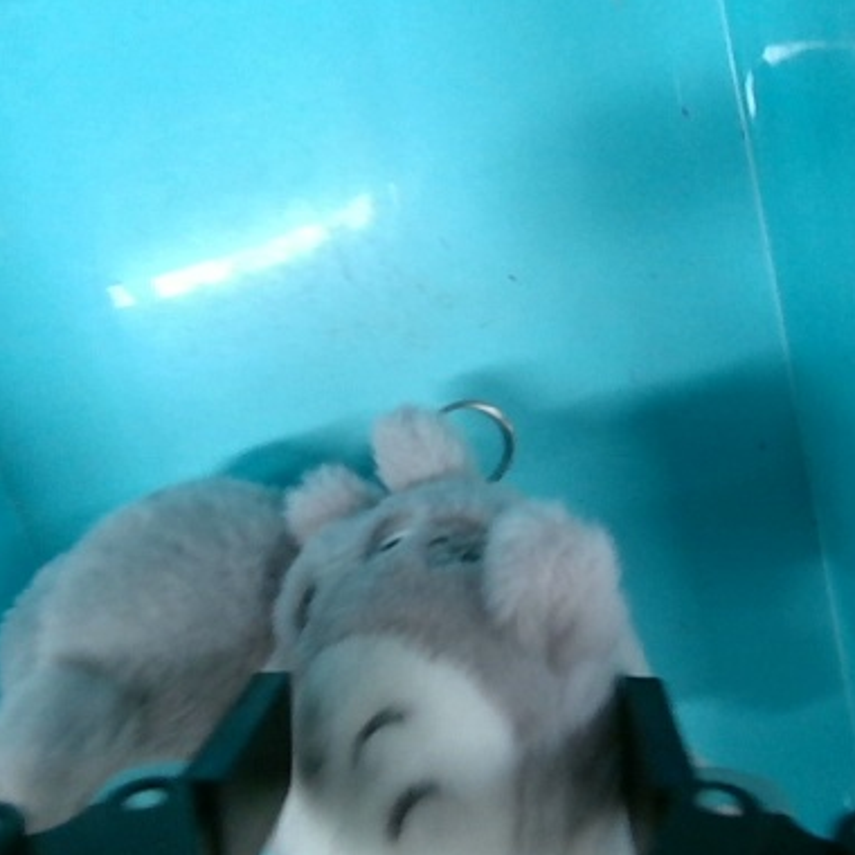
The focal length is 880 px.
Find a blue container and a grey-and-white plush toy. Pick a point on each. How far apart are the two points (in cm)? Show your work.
Blue container: pixel (183, 172), depth ≈ 22.3 cm
Grey-and-white plush toy: pixel (453, 628), depth ≈ 14.5 cm
Offset across the image ≈ 12.3 cm
Depth offset = 22.3 - 14.5 = 7.8 cm
Total distance = √(offset across the image² + depth offset²) = √(12.3² + 7.8²) = 14.6 cm
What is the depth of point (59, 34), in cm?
21.6
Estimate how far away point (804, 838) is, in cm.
11.4
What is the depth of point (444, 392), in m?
0.234
